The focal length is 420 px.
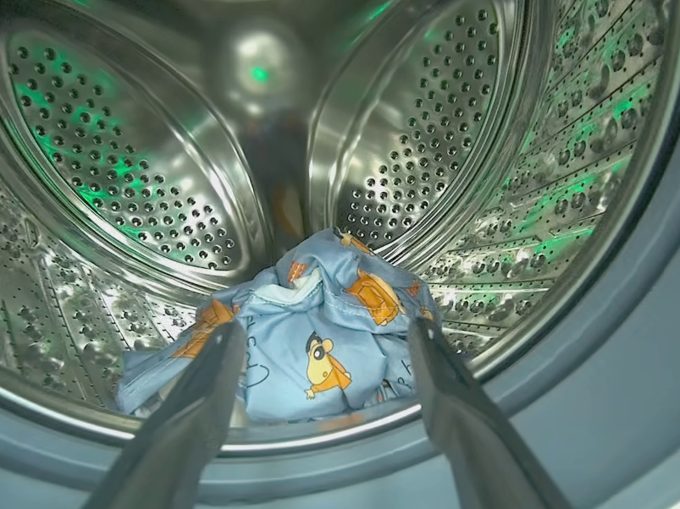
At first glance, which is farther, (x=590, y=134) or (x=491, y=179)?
(x=491, y=179)

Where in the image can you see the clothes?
(322, 293)

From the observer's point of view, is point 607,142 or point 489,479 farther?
point 607,142

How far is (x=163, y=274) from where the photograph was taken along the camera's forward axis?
18.59 inches

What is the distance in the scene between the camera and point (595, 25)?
1.067 ft

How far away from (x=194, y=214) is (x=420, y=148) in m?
0.260

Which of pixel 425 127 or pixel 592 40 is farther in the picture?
pixel 425 127

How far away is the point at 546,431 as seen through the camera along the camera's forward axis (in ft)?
0.575

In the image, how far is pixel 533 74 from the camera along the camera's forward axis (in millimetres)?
409

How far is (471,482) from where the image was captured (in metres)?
0.071

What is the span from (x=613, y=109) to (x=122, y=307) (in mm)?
464

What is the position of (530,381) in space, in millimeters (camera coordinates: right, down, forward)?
(91, 61, 200)

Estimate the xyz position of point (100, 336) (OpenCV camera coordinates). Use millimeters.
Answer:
(-212, 73, 365)

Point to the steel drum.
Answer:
(135, 158)

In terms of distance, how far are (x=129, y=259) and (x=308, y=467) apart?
0.342 metres

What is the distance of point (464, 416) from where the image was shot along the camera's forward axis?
0.078m

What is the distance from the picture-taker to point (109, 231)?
43.1 centimetres

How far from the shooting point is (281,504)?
0.647 ft

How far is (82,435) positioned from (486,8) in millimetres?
453
